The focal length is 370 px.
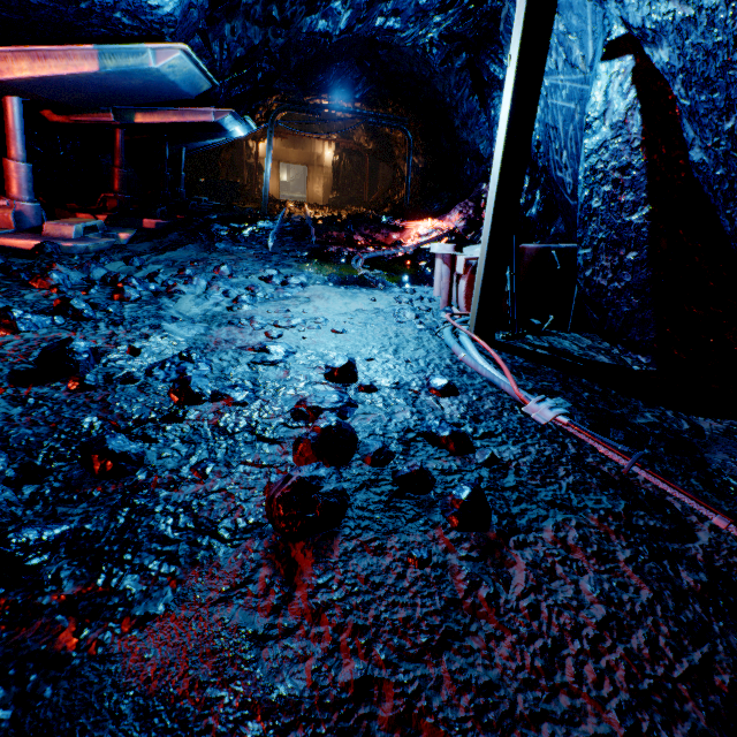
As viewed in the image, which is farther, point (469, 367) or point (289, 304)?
point (289, 304)

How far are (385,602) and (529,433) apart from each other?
125cm

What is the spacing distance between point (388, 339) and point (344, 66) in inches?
433

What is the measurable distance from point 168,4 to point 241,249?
3160 mm

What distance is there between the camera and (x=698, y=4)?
4.24 ft

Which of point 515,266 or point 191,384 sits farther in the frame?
point 515,266

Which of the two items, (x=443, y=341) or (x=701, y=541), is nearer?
(x=701, y=541)

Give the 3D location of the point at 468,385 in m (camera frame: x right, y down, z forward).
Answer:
(0.65, 0.11, 2.39)

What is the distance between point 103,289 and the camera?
3369mm

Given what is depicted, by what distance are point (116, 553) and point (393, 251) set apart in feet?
22.9

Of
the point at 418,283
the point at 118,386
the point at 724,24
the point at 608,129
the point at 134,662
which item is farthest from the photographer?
the point at 418,283

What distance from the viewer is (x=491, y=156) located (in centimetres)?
945

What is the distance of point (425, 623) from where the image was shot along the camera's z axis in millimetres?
1030

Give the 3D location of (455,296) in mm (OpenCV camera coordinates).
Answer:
(972, -805, 4121)

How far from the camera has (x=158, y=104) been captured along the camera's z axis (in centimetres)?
632

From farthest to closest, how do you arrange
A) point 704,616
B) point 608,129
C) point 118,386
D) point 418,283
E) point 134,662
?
1. point 418,283
2. point 608,129
3. point 118,386
4. point 704,616
5. point 134,662

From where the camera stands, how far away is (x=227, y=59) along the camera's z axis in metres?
5.65

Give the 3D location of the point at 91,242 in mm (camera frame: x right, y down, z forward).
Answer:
(-3455, -1573, 4598)

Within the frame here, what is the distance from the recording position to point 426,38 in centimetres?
590

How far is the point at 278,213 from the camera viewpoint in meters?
14.6

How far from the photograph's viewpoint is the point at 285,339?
278cm

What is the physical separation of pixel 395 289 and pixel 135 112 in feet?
18.3

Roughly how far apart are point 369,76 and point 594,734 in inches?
514
